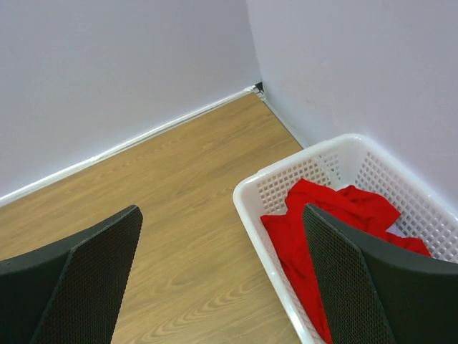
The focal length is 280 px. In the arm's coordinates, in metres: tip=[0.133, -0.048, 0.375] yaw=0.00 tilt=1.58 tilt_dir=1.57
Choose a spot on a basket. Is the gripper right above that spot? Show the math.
Basket: at (247, 204)
Going straight down, the gripper lands at: (286, 341)
Error right in the picture: about -0.034 m
Error up in the picture: about 0.195 m
Picture right, in the arm's axes = (cos(yaw), sin(yaw)) = (cos(0.00), sin(0.00)) = (1.000, 0.000)
Picture up, in the arm's axes = (-sin(yaw), cos(yaw)) = (0.000, 1.000)
Move = error right * picture right + error up * picture up = -0.034 * (1.000, 0.000) + 0.195 * (0.000, 1.000) = (-0.034, 0.195) m
New position = tip + move = (0.133, -0.048) + (-0.034, 0.195) = (0.099, 0.147) m
Length of the move = sqrt((-0.034)^2 + 0.195^2) = 0.198 m
Lined up (within 0.02 m)? 0.198 >= 0.02, so no
